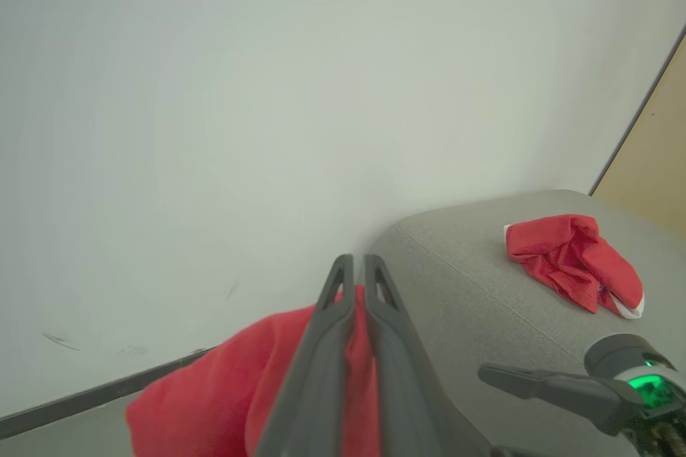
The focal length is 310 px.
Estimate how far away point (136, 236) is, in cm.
41.1
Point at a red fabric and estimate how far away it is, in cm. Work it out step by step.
Position in the image: (569, 259)
Edge pixels: (556, 291), (598, 228)
Size in the image = √((598 - 556)² + (291 - 228)²) = 76 px
Actual size ≈ 11.4 cm
Depth = focal length · actual size / size in the image = 310 · 11.4 / 76 = 46.5 cm
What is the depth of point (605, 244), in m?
0.471
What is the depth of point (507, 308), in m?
0.483
